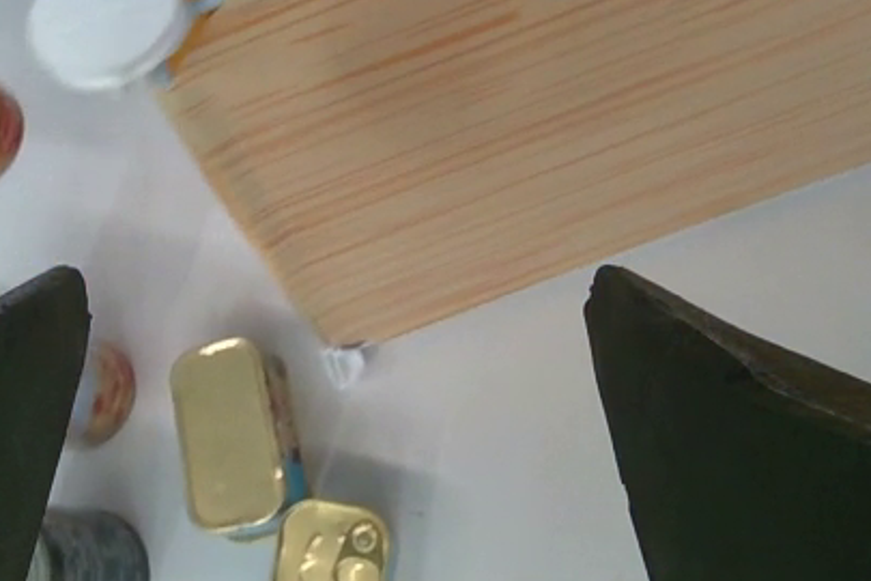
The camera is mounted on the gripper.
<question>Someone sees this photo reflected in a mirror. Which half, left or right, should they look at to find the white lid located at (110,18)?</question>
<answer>Right</answer>
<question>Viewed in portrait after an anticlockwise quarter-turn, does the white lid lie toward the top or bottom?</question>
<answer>Bottom</answer>
